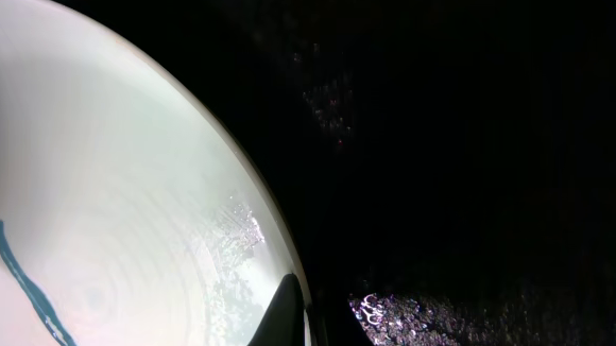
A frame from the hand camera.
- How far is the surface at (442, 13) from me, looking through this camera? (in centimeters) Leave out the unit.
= 7.9
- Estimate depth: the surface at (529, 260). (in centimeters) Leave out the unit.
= 8.8
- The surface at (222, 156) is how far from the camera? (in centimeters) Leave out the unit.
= 10.2
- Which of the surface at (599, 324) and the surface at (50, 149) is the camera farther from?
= surface at (50, 149)
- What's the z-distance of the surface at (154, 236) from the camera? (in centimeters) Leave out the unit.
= 11.8
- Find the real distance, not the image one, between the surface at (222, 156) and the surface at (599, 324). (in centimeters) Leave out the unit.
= 10.9
